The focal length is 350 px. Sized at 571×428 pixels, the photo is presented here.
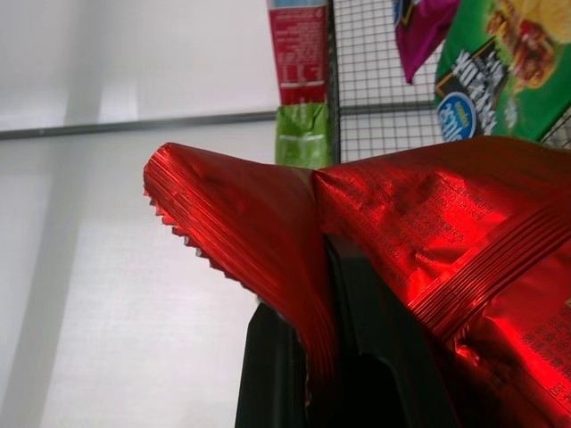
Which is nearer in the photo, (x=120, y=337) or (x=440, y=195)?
(x=440, y=195)

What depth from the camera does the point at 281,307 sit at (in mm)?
62

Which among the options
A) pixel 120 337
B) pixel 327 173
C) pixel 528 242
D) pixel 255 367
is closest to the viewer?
pixel 255 367

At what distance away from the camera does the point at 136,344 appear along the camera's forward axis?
0.811m

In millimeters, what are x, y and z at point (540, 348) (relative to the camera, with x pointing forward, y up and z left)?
(76, -29, -56)

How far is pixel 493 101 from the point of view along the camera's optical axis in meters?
0.232

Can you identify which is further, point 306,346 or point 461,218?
point 461,218

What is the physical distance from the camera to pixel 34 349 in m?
0.841

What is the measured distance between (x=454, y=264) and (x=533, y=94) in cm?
16.1

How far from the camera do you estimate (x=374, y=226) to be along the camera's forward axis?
0.111m

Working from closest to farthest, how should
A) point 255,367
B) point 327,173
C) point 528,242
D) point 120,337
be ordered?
point 255,367 → point 528,242 → point 327,173 → point 120,337

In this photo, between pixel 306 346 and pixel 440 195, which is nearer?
pixel 306 346

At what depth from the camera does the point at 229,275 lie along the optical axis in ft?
0.219

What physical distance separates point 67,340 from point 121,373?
6.45 inches

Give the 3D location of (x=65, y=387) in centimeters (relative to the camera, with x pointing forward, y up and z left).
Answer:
(81.0, -40.2, 51.1)

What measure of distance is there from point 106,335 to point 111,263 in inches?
6.72

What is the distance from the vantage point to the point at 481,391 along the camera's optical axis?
8.0 centimetres

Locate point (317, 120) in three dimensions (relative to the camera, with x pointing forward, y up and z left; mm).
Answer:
(325, 87, -29)

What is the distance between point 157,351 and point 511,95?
32.48 inches

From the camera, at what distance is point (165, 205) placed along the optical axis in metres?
0.072

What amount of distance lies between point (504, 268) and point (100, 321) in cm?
93.0

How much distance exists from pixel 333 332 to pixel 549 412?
1.99 inches

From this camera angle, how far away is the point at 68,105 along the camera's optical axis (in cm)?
95.8
